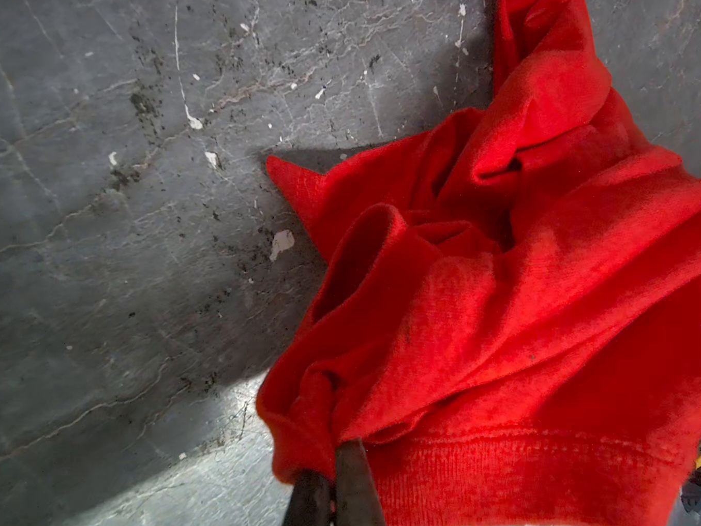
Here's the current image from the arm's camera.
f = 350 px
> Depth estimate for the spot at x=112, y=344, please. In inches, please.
Approximately 4.2 inches
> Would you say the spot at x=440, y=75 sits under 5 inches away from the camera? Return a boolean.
False
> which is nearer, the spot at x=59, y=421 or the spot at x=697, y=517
The spot at x=59, y=421
